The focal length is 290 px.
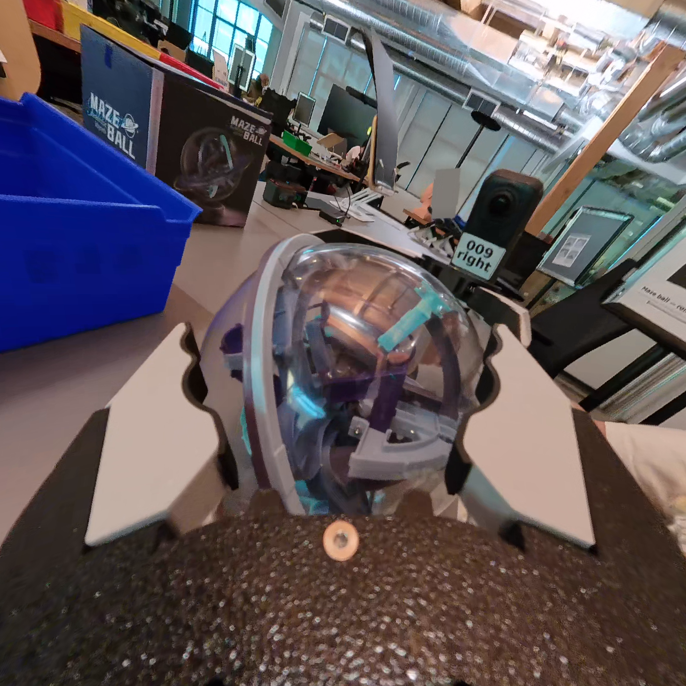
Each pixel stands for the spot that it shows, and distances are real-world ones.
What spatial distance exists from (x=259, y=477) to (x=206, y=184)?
1.497 feet

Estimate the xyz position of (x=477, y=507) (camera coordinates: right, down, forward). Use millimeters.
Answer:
(31, 38, 67)

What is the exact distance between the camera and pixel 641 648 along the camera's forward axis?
0.042m

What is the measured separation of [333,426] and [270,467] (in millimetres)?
30

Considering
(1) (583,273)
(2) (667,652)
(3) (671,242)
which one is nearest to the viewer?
(2) (667,652)

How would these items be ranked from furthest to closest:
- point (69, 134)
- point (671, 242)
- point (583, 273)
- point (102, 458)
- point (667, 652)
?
point (583, 273) → point (671, 242) → point (69, 134) → point (102, 458) → point (667, 652)

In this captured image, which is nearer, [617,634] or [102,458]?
[617,634]

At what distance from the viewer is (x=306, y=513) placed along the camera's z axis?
10.5 cm

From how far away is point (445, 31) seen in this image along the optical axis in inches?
169.64

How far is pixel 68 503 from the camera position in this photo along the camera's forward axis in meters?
0.059

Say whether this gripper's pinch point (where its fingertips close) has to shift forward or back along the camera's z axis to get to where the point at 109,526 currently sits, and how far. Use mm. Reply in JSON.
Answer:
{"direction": "back", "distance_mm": 97}

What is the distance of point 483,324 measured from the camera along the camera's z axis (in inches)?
7.67

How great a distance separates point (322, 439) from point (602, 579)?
8.3 centimetres

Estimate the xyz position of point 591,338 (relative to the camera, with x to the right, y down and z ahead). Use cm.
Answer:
(74.9, -1.3, 86.7)

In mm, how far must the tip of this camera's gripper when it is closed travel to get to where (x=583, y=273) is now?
1550

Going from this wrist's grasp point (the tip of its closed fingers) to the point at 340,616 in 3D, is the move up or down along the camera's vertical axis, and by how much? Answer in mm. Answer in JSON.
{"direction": "down", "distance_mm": 54}

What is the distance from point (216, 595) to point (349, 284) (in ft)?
0.378

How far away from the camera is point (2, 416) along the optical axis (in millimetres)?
153

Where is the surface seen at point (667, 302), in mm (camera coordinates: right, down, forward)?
(586, -74, 519)

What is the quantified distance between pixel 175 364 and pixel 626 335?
4403 millimetres

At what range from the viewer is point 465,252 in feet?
0.874

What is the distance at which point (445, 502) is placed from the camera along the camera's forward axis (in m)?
0.160

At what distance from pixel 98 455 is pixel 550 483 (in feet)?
0.339

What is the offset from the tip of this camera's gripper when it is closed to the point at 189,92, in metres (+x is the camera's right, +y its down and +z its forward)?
(-0.179, -0.279, 0.185)

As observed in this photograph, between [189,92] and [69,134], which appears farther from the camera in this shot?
[189,92]

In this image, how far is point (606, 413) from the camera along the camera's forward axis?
3136 millimetres

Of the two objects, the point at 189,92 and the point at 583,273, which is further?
the point at 583,273
